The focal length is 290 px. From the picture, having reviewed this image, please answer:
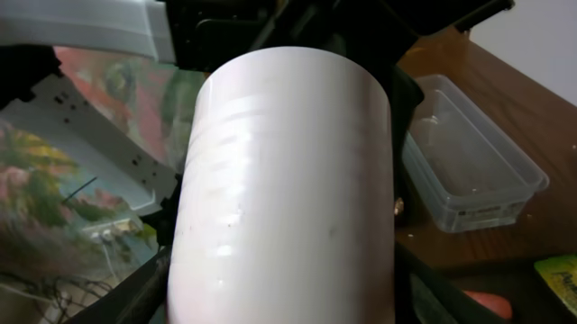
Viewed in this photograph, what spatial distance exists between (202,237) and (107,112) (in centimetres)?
113.7

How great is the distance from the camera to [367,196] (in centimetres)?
8.0

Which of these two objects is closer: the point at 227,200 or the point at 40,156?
the point at 227,200

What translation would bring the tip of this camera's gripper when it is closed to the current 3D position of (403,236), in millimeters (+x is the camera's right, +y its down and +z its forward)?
(187, 86, 369)

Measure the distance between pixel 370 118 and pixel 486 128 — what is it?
0.495 m

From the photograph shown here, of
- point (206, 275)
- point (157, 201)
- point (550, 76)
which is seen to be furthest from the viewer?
point (550, 76)

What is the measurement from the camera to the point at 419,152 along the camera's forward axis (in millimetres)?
460

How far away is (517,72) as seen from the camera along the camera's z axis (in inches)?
27.58

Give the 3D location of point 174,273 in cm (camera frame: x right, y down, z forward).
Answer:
(-3.1, 3.1, 8.0)

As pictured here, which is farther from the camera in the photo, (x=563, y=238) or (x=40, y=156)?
(x=40, y=156)

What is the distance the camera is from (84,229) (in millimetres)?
1397

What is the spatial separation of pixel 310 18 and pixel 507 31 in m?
0.828

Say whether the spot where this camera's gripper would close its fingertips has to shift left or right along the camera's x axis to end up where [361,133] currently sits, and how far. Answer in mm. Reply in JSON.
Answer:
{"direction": "right", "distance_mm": 22}

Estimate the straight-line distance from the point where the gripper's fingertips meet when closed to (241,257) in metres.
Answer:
0.030

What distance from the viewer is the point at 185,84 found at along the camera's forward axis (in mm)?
1020

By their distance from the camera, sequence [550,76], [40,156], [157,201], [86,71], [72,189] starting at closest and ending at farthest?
[157,201]
[550,76]
[86,71]
[40,156]
[72,189]

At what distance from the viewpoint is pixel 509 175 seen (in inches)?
17.03

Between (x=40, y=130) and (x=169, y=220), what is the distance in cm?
18.3

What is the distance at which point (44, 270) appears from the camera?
1.420m

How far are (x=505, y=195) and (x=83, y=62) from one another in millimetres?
1137

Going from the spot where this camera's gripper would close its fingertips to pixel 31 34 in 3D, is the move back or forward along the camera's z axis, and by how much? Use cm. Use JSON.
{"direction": "forward", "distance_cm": 13.7}

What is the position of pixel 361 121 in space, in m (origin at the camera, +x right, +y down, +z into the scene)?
(0.022, -0.011, 0.085)

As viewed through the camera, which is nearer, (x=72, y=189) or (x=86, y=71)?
(x=86, y=71)

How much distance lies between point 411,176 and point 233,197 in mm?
525

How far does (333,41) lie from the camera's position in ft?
0.452

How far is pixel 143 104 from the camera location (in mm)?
1032

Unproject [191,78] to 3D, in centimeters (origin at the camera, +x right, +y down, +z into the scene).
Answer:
(-32.6, -28.4, 101.2)
